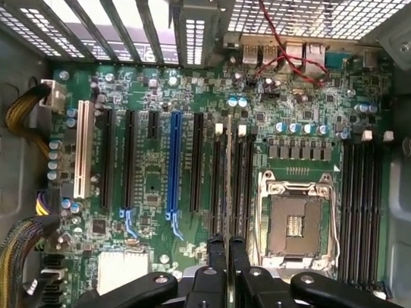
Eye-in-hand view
Can you tell how far the processor socket at 298,221 is from the camera (mm)?
279 millimeters
How far from the camera would you say the point at 115,140 is (mm)?
274 millimeters
Camera distance of the point at 212,169 (mm)?
277 millimeters
the depth at the point at 127,267 (mm)?
262 millimeters
Tell me how far into the scene the point at 143,262 sits, measured from the camera. Answer in mm.
264 millimeters
Find the distance between the point at 286,161 and the camera. Answer in mm.
282 millimeters
Tell me how far into the scene the point at 171,246 sits, measured from the camera. Answer in mm.
274 millimeters
